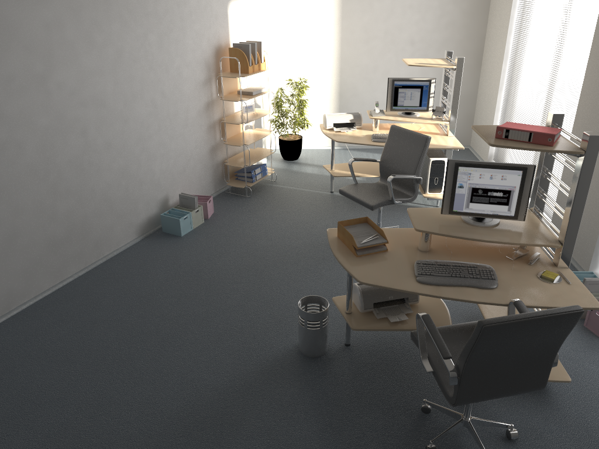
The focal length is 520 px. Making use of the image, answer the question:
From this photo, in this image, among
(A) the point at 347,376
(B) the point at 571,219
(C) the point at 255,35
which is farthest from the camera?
(C) the point at 255,35

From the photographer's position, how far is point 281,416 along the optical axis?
121 inches

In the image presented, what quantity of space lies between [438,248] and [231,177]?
342 centimetres

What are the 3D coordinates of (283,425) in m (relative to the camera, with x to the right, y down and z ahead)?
(-0.09, 1.17, 3.02)

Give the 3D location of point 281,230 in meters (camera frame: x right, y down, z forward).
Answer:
(-0.18, 0.06, 5.30)

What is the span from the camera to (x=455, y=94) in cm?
548

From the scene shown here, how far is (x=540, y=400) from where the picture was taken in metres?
3.18

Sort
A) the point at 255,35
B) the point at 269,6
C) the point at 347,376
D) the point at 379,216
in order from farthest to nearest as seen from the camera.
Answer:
1. the point at 269,6
2. the point at 255,35
3. the point at 379,216
4. the point at 347,376

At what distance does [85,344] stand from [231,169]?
9.99 feet

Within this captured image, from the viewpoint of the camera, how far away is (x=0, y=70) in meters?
3.58

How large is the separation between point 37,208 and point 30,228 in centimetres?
16

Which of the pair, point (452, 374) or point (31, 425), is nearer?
point (452, 374)

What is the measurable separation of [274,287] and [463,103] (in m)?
4.57

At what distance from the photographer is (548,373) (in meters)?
2.53

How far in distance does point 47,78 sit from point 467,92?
18.1ft

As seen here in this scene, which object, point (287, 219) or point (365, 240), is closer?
point (365, 240)

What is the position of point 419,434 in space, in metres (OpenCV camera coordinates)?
(0.69, 1.20, 2.96)

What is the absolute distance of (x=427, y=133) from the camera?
5783mm

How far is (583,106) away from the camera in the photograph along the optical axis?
450 cm

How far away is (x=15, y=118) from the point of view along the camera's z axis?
375cm

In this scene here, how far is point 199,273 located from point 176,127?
65.3 inches

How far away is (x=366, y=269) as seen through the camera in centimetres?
318

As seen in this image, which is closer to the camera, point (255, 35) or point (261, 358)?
point (261, 358)
